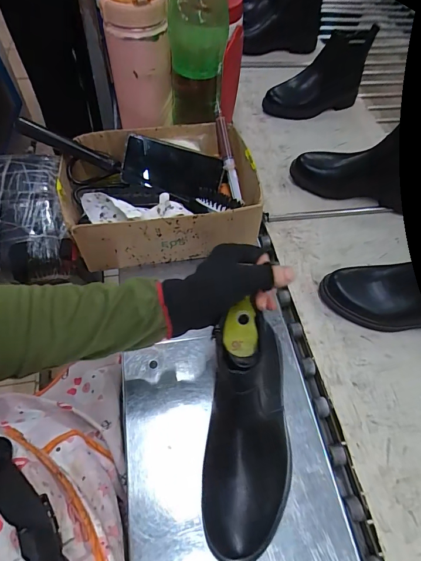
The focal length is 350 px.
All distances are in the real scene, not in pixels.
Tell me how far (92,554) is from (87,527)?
0.76 inches

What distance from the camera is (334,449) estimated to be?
44.5 cm

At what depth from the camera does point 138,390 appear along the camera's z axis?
0.45 m

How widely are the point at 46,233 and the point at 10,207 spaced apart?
0.270 feet

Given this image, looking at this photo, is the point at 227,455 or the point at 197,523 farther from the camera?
the point at 197,523

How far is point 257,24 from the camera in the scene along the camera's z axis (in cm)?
95.5

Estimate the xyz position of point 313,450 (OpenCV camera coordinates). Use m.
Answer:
(0.121, 0.199, 0.414)

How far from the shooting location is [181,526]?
1.240 ft

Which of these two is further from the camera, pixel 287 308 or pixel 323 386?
pixel 287 308

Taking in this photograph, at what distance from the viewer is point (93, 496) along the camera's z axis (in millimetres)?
335

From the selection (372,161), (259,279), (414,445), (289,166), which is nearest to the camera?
(259,279)

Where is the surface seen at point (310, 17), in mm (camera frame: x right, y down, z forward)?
(286, -753, 1010)

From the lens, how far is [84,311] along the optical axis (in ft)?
1.01

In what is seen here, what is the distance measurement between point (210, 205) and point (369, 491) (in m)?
0.42

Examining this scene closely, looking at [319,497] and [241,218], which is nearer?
[319,497]

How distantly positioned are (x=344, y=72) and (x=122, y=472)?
2.921 ft

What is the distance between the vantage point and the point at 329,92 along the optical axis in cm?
81.4

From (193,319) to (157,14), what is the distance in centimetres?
44.4

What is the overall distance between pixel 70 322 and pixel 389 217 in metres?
0.61

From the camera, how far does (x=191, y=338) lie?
1.605 ft

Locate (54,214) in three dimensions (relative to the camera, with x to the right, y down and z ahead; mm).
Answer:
(-287, -122, 649)

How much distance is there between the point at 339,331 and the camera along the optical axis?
531 mm

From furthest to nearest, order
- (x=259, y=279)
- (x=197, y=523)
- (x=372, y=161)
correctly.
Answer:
(x=372, y=161) → (x=197, y=523) → (x=259, y=279)
